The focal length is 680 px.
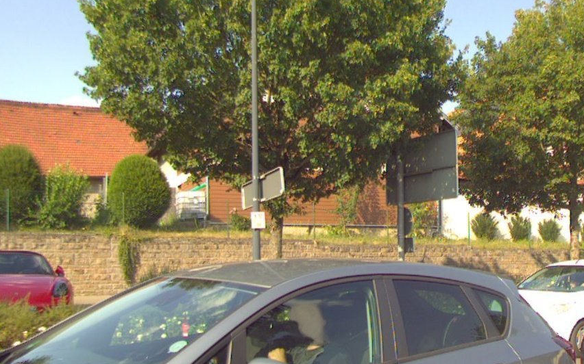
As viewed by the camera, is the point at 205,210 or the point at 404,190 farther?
the point at 205,210

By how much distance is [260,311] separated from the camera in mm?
2802

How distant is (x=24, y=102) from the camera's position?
44.0 metres

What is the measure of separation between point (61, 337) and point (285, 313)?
1.36m

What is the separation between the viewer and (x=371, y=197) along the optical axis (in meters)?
28.5

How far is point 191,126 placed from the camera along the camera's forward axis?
47.4ft

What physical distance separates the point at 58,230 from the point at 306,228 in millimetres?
9697

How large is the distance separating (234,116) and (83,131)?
31.3 metres

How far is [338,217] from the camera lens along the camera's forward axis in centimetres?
2785

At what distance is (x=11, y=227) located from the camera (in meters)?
22.1

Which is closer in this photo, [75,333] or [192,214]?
[75,333]

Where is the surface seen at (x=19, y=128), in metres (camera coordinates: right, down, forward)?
(-15.63, -2.87, 41.28)

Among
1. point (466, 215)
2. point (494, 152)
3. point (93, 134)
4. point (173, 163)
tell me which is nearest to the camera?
point (173, 163)

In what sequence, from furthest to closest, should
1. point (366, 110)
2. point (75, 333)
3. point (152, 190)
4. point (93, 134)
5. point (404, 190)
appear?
point (93, 134) → point (152, 190) → point (404, 190) → point (366, 110) → point (75, 333)

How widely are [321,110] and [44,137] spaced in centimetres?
3235

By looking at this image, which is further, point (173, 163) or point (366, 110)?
point (173, 163)

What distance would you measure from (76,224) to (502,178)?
1364cm

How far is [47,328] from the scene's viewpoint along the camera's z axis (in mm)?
3611

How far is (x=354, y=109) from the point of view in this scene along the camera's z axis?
11869 millimetres

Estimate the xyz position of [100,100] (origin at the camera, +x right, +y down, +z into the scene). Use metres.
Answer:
(-3.84, -1.54, 14.39)

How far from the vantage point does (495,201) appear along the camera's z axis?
18.9 metres

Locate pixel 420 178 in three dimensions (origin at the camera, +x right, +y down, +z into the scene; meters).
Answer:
(2.87, -0.08, 15.04)

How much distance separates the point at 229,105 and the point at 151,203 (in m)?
10.6
